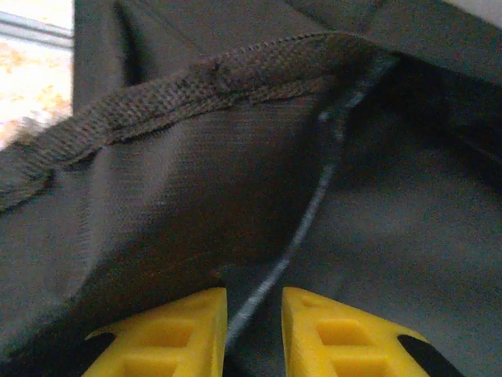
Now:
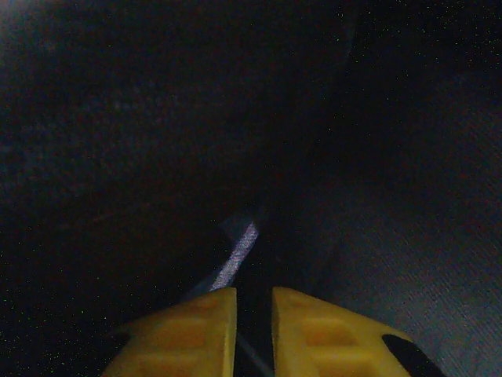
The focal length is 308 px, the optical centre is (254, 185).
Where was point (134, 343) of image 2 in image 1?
on the gripper
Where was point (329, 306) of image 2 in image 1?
on the gripper
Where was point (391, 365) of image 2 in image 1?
on the gripper
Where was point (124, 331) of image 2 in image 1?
on the gripper
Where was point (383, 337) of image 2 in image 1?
on the gripper
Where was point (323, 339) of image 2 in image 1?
on the gripper
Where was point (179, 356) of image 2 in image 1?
on the gripper
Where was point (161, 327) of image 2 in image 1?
on the gripper
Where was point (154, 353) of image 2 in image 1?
on the gripper
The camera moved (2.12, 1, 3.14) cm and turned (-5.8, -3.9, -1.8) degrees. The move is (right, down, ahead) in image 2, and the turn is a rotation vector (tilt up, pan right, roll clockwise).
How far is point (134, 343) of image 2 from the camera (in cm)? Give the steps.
Match in image 1: it moves with the camera, so can't triangulate
Depth by eye ≈ 6.1 cm
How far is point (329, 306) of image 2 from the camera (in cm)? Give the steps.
Match in image 1: it moves with the camera, so can't triangulate
Depth by eye ≈ 7.6 cm
